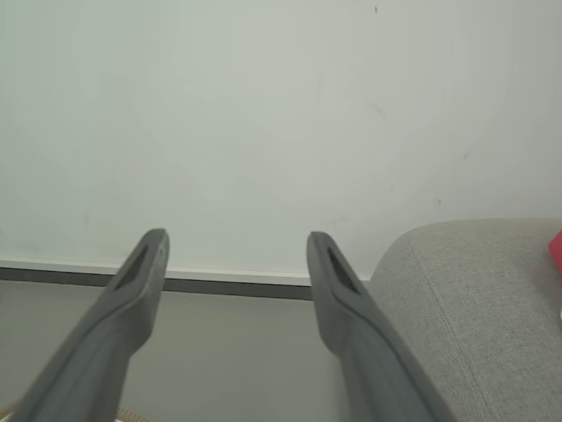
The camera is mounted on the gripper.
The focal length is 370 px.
How far from the camera would you say pixel x=241, y=13 is, in millimeters? A rough figure will do. Roughly 610 mm from the viewpoint.
What's the camera's distance to pixel x=435, y=337, in millimeters? A rough figure will do. I'd say 345 mm.
How far is pixel x=524, y=22 to pixel x=241, y=13, in millimeters? A rough figure will do. That's roughly 444 mm.
Can you tell how far pixel x=113, y=346 is from the camera, in millimeters? A rough figure will do. Roughly 72 mm.
Pixel x=113, y=346 and pixel x=252, y=244: distance, in millimeters? A rough figure will do. approx 736 mm
Estimate the distance that separates pixel x=305, y=155 and pixel x=521, y=407. Use millimeters. A rough figure will do. The distance is about 526 mm.
Taking 500 mm as the threshold, is pixel x=305, y=155 beyond it from the camera? (Y/N) Y.
